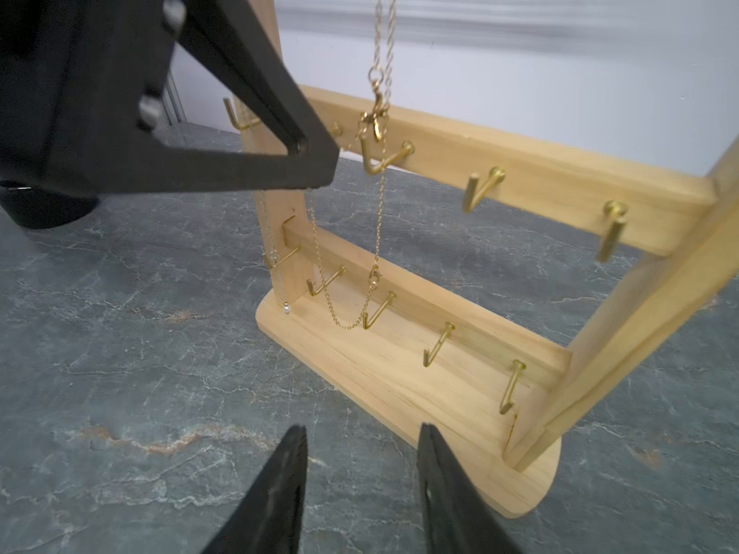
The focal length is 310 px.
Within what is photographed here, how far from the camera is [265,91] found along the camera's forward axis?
0.091 meters

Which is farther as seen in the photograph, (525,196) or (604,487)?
(604,487)

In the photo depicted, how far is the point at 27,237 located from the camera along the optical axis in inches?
14.20

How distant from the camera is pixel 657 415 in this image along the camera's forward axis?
24.0 centimetres

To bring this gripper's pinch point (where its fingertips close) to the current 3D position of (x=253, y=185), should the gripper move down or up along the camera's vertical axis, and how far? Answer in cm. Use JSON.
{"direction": "up", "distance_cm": 7.5}

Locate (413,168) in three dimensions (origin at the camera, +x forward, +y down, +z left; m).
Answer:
(0.132, -0.043, -0.019)

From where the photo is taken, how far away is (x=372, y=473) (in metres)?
0.204

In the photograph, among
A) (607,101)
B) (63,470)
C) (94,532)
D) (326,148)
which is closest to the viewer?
(326,148)

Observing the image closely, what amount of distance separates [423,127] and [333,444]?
7.59 inches

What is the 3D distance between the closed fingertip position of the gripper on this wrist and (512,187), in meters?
0.099

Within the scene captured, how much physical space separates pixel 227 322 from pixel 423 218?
0.264 metres

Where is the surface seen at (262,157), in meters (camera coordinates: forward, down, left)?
(0.095, -0.035, 0.034)

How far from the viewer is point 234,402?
23.3cm

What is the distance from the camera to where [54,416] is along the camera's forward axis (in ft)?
0.721

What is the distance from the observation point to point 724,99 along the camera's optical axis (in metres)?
0.341

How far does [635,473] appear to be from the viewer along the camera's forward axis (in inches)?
8.34

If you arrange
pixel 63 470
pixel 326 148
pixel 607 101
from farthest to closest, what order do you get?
pixel 607 101 → pixel 63 470 → pixel 326 148

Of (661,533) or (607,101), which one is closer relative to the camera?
(661,533)

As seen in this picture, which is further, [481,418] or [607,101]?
[607,101]

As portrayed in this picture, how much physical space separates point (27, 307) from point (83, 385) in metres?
0.128

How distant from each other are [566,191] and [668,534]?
0.214 metres

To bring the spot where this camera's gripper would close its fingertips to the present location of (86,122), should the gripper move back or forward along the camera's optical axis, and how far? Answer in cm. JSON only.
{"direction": "back", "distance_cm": 4.0}

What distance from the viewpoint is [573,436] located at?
0.226 meters

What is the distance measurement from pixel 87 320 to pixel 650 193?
15.65 inches

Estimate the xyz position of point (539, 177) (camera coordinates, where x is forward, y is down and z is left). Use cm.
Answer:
(11.0, -3.2, -5.9)

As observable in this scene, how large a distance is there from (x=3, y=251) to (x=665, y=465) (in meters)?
0.646

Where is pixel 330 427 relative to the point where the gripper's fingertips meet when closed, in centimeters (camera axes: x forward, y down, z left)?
(12.7, 5.1, 2.5)
